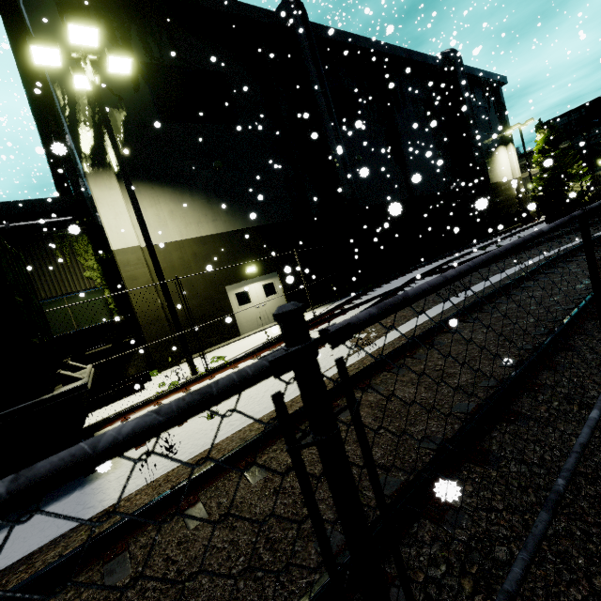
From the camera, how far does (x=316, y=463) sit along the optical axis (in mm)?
3389

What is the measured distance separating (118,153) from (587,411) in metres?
11.4

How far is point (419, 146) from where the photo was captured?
79.2 ft

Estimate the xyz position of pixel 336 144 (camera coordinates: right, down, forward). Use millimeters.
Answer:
(1978, -8553, 16438)

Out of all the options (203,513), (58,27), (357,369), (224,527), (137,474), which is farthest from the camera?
(58,27)

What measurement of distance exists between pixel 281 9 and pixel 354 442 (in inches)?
861

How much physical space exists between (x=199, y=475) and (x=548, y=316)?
627 cm

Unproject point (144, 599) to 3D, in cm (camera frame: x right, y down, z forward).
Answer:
(-124, 238, 239)

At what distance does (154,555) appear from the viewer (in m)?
2.79

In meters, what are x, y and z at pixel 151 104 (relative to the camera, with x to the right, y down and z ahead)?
(-6.50, -8.55, 13.12)

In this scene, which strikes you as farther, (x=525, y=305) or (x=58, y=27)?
(x=58, y=27)

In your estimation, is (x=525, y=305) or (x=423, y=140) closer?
(x=525, y=305)

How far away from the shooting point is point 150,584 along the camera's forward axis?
2502mm

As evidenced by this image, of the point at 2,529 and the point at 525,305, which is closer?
the point at 2,529

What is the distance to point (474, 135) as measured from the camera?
25.6 m

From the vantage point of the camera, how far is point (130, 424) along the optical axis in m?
0.43

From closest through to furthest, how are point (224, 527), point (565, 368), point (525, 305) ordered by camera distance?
point (224, 527)
point (565, 368)
point (525, 305)

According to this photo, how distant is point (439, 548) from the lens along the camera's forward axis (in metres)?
2.07

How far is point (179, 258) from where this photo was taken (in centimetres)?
1323

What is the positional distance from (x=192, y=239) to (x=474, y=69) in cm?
3245

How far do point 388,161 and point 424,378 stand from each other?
21.1 meters

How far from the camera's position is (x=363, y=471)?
304cm

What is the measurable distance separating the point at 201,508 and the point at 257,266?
42.0 ft
